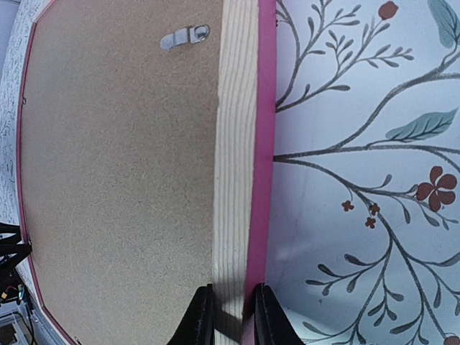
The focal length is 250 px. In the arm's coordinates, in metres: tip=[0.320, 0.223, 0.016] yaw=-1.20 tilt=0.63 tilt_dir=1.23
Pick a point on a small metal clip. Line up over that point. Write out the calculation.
Small metal clip: pixel (192, 35)
Spot straight below the gripper: (234, 297)
Offset right in the image ~ -0.020 m
Offset up in the image ~ 0.114 m
Image right, in the arm's axes = (cos(yaw), sin(yaw)) = (cos(-1.20), sin(-1.20)) = (0.362, -0.932)
Image up, in the arm's axes = (-sin(yaw), cos(yaw)) = (0.932, 0.362)
Move = offset right * image right + offset up * image up = -0.020 * (0.362, -0.932) + 0.114 * (0.932, 0.362) = (0.099, 0.060) m
New position = tip + move = (0.320, 0.223) + (0.099, 0.060) = (0.419, 0.283) m
Distance to move = sqrt(0.099**2 + 0.060**2) = 0.116 m
Lined up already (within 0.02 m)? 0.116 >= 0.02, so no
